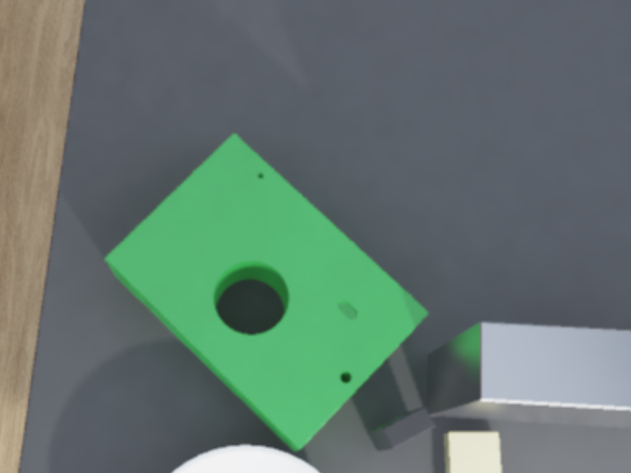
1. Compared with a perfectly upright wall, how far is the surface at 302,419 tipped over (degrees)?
around 90°
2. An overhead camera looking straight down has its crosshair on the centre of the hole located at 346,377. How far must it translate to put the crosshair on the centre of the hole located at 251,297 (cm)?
around 8.4 centimeters
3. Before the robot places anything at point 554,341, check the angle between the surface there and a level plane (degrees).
around 0°
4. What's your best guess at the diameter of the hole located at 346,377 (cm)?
around 0.8 centimeters
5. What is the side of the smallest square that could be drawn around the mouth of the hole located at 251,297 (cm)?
around 5.2 centimeters
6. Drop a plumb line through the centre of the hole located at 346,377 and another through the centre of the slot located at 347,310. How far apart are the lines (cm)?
around 4.6 centimeters
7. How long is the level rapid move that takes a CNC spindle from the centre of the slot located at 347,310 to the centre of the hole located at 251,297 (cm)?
around 6.6 centimeters
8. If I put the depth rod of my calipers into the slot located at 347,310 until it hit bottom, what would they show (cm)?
around 0.5 centimeters
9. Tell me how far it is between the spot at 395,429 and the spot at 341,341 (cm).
around 6.8 centimeters
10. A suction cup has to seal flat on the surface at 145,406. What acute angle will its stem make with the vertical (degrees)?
around 0°
